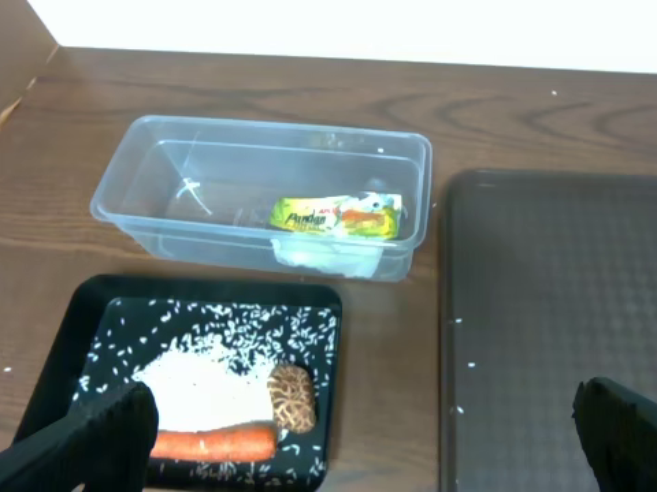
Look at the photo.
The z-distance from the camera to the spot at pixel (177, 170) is 55.0 centimeters.
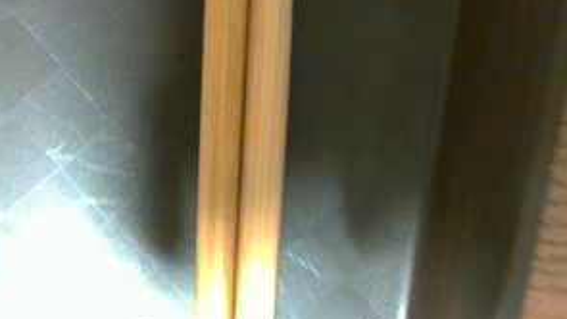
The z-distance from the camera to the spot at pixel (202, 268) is 11.3 centimeters.
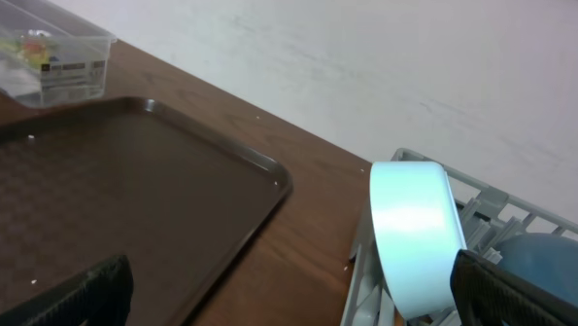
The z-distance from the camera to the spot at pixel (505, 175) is 53.6 centimeters.
